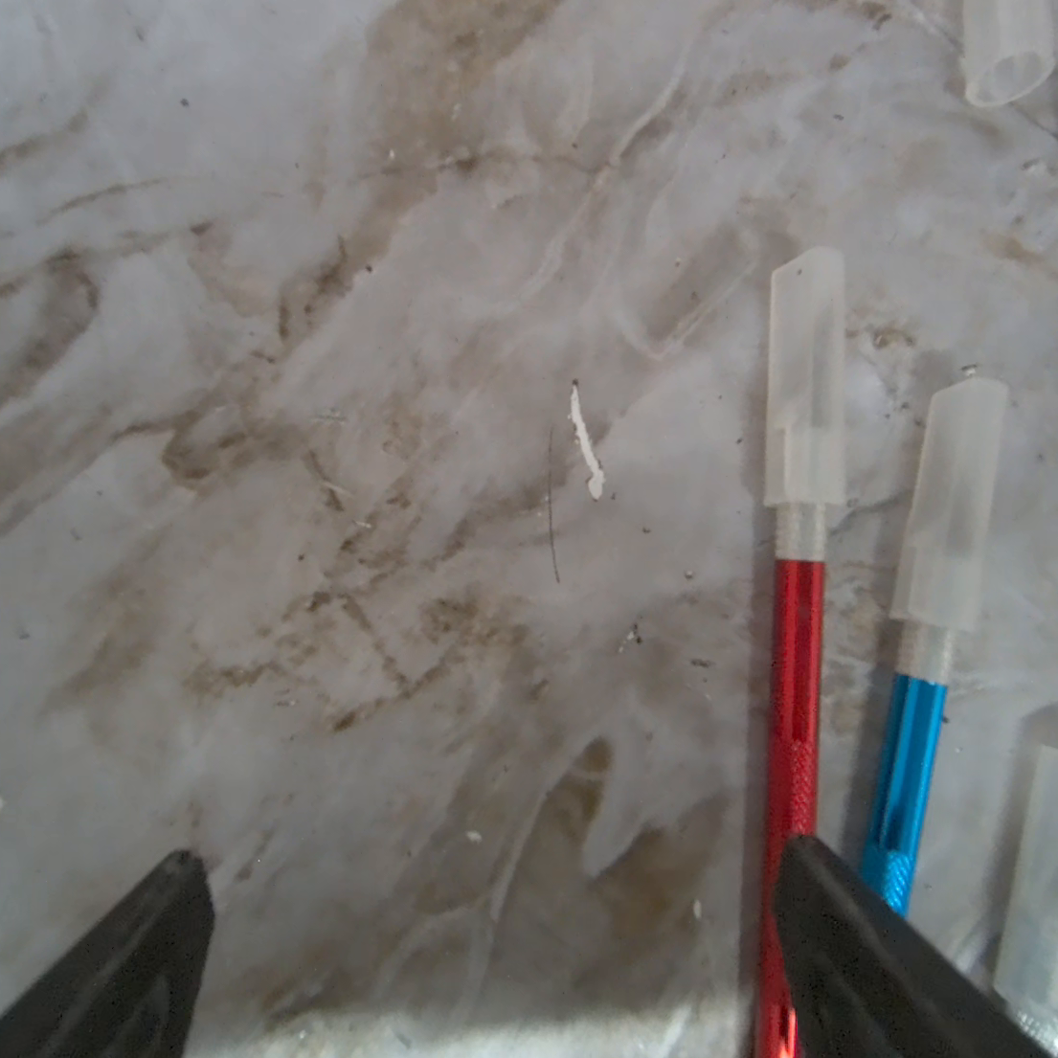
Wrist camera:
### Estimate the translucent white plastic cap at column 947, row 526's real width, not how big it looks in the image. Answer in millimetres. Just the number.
14

